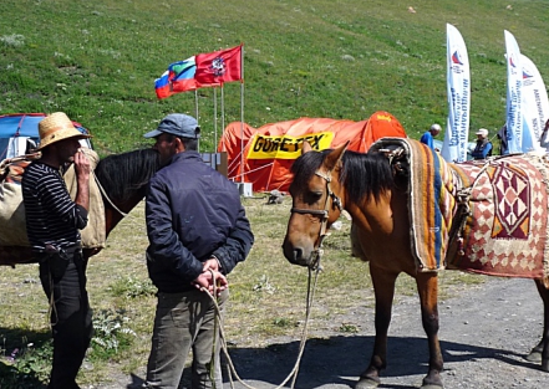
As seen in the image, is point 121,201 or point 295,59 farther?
point 295,59

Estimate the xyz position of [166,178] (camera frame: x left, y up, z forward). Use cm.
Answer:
(66, 10, 401)

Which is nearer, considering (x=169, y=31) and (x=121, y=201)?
(x=121, y=201)

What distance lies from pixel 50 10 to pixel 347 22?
21344 millimetres

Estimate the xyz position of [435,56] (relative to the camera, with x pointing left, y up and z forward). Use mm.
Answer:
(-10286, 8872, 43481)

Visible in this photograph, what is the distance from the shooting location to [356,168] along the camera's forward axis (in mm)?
5102

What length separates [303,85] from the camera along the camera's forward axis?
105 feet

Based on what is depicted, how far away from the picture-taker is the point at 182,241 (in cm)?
404

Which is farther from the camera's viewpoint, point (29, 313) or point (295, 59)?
point (295, 59)

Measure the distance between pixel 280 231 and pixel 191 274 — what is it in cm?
824

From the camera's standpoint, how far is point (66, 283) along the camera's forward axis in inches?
185

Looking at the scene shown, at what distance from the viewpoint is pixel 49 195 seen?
4.51 meters

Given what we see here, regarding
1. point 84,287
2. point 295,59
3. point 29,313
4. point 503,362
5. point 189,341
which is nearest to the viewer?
point 189,341

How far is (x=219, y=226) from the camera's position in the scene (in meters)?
4.12

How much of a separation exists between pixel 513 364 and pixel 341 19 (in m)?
45.8

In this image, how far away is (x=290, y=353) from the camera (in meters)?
6.25

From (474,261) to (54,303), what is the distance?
336 cm

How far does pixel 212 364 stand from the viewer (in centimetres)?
424

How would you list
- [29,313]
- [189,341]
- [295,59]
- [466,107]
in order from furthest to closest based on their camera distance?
[295,59]
[466,107]
[29,313]
[189,341]

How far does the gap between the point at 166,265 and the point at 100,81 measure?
84.8ft

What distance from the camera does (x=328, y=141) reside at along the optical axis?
16822mm

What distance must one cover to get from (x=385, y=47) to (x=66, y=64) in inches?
872

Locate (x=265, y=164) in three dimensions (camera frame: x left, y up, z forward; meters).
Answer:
(0.23, 0.78, 17.39)
